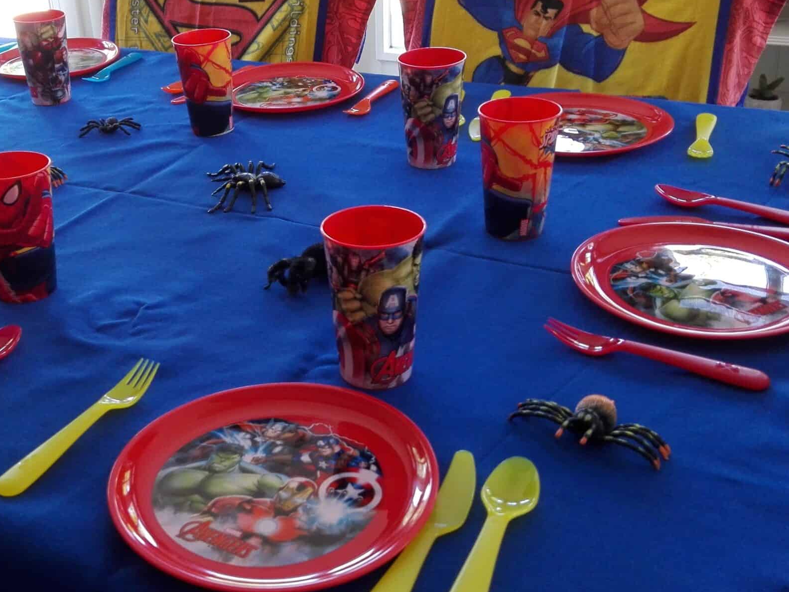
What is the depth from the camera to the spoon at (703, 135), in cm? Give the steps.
Edges: (708, 112), (699, 159)
Real size across the view ~ 5.8 cm
Apparent size = sqrt((708 - 699)**2 + (159 - 112)**2) = 48 px
Focal length ~ 910 px
Depth = focal length * real size / apparent size = 910 * 5.8 / 48 = 110.0 cm
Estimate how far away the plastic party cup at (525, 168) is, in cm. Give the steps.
Edges: (520, 96), (520, 240)
Real size across the view ~ 14.2 cm
Apparent size = 240 - 96 = 144 px
Depth = focal length * real size / apparent size = 910 * 14.2 / 144 = 89.7 cm
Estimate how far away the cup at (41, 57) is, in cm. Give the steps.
Edges: (38, 10), (51, 105)
Real size across the view ~ 14.2 cm
Apparent size = sqrt((51 - 38)**2 + (105 - 10)**2) = 96 px
Depth = focal length * real size / apparent size = 910 * 14.2 / 96 = 134.6 cm
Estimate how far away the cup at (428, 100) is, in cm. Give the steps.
Edges: (432, 46), (432, 169)
Real size across the view ~ 14.5 cm
Apparent size = 169 - 46 = 123 px
Depth = focal length * real size / apparent size = 910 * 14.5 / 123 = 107.3 cm
